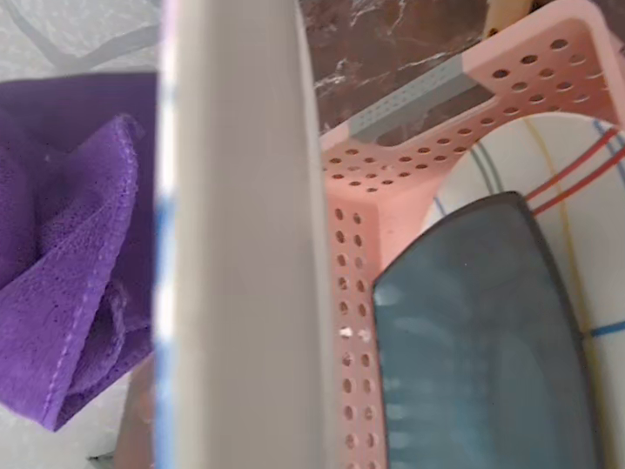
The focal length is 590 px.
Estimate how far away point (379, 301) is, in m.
0.37
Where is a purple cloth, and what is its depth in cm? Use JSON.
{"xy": [34, 309], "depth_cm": 18.2}
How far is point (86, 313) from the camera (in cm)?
18.0
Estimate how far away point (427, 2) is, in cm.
42.7
